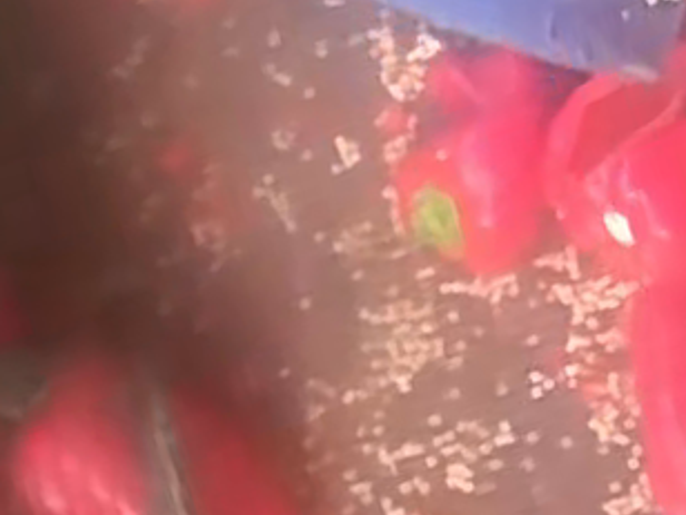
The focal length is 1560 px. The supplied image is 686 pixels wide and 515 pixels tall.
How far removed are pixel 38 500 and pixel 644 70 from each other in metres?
0.292

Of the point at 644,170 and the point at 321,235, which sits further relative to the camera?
the point at 321,235

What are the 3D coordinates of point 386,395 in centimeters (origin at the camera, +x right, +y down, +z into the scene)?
(1.9, 5.9, 66.4)

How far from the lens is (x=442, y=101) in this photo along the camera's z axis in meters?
0.680

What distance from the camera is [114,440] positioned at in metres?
0.602

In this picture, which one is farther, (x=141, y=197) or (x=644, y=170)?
(x=141, y=197)

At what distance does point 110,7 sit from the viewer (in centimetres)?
69.7

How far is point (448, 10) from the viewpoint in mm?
674

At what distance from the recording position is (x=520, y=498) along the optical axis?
650 millimetres

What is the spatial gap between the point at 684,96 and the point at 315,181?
6.50 inches

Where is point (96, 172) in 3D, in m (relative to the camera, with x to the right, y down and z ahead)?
(-0.107, -0.037, 0.684)

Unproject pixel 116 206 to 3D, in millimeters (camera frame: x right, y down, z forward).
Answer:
(-98, -22, 682)

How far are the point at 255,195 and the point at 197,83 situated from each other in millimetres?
56

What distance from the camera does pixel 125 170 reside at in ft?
2.245

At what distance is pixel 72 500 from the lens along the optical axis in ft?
1.959

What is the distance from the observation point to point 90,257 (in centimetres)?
67.9

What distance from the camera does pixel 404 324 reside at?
0.670 meters

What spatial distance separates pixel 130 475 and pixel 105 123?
167 millimetres

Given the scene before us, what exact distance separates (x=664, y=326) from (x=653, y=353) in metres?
0.012

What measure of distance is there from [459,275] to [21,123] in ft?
0.657
